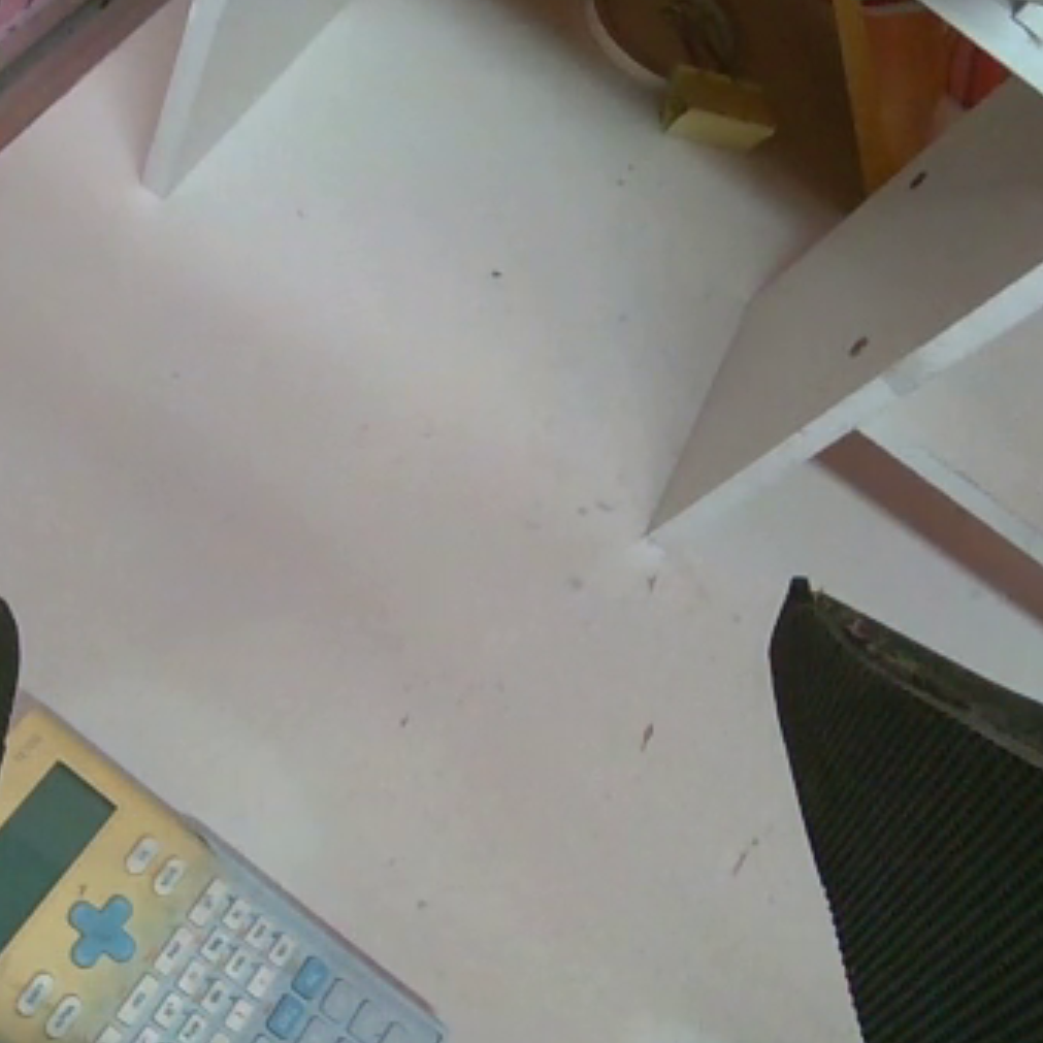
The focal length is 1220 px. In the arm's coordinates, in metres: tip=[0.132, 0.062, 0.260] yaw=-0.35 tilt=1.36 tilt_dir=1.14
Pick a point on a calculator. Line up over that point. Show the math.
Calculator: pixel (196, 1013)
Going straight down, the gripper lands at: (91, 885)
Gap right in the image ≈ 0.033 m
Gap up in the image ≈ -0.034 m
Image right, in the arm's axes = (cos(yaw), sin(yaw)) = (cos(-0.35), sin(-0.35)) = (0.939, -0.343)
Image up, in the arm's axes = (-sin(yaw), cos(yaw)) = (0.343, 0.939)
Move = gap right × image right + gap up × image up = 0.033 × (0.939, -0.343) + (-0.034) × (0.343, 0.939) = (0.019, -0.043) m
Goal = tip + move = (0.132, 0.062) + (0.019, -0.043) = (0.151, 0.019) m
Length of the move = √(0.019² + (-0.043)²) = 0.047 m
Lined up already (within 0.02 m)? 0.047 ≥ 0.02, so no
